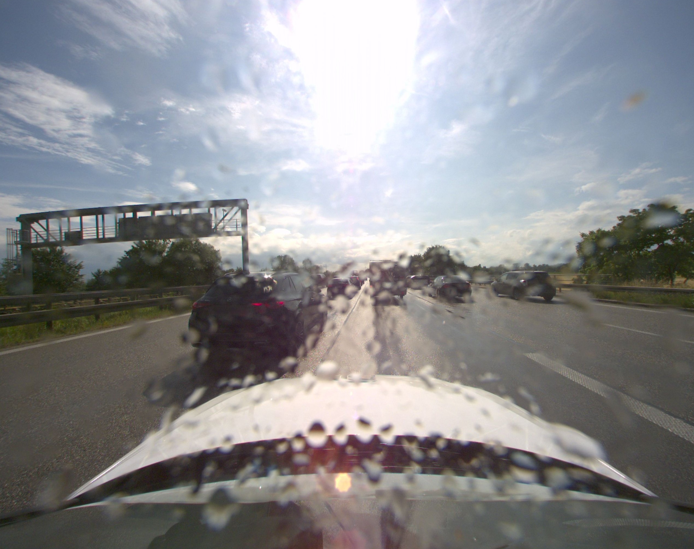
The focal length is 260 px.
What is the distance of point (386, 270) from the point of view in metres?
14.9

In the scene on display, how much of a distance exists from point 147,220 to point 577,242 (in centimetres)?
3932

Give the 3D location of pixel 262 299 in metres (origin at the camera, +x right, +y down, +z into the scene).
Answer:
(-1.35, 0.40, 4.28)

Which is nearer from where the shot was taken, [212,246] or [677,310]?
[677,310]

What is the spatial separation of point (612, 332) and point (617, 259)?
18840mm

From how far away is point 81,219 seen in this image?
24.0 metres

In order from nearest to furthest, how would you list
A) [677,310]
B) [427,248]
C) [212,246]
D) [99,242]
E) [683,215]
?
[677,310] → [683,215] → [99,242] → [212,246] → [427,248]

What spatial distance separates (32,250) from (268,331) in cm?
3370

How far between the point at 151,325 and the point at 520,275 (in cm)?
1697

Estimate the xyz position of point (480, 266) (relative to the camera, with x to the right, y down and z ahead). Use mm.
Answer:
(30202, -1873, 59172)

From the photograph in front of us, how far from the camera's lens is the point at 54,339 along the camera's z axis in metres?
7.20

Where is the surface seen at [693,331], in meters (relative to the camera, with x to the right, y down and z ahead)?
(8.31, 1.35, 6.23)

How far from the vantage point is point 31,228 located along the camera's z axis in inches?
920

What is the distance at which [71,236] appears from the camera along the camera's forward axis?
24101mm

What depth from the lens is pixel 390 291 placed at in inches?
599

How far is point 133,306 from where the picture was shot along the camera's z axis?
400 inches

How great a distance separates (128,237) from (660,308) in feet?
109

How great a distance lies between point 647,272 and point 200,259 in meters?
57.1

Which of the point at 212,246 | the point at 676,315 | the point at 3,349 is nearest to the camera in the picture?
the point at 3,349

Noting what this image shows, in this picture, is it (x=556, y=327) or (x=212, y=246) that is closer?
(x=556, y=327)

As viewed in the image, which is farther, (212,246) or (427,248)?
(427,248)

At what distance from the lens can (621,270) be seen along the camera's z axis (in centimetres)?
1915

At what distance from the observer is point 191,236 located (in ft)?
72.2
